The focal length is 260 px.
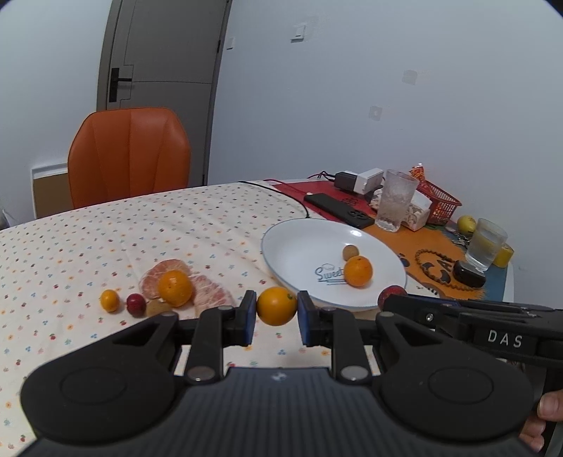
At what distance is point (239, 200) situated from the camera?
1.785 feet

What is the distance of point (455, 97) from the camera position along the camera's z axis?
24.00 inches

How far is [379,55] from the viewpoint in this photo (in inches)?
30.21

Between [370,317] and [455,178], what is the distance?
0.668 metres

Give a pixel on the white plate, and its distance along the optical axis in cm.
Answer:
[299,246], 39.6 cm

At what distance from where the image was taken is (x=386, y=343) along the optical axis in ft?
0.263

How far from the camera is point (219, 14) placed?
136.6 cm

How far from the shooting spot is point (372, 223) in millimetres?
552

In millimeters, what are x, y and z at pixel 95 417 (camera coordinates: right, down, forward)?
(-39, 39, 35)

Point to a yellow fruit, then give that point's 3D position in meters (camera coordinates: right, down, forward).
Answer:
[466, 224], at (0.525, -0.030, 0.591)

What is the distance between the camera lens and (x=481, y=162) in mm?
605

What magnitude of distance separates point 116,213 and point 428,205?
27.36 inches

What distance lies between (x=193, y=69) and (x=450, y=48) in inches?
63.82

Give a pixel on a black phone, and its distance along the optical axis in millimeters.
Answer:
[340,210], 568 millimeters

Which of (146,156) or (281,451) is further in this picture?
(146,156)

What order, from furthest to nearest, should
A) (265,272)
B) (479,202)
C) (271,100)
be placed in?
(271,100), (479,202), (265,272)

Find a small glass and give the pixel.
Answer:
(487, 244)

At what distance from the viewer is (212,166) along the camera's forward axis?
76.94 inches

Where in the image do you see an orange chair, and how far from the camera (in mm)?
[128,158], 844 mm

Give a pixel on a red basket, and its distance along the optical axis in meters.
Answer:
(440, 202), 0.593 meters

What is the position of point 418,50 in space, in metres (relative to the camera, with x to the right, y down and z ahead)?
(0.491, -0.644, 0.644)

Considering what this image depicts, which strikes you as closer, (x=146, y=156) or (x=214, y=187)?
(x=214, y=187)

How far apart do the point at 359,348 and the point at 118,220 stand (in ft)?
1.487
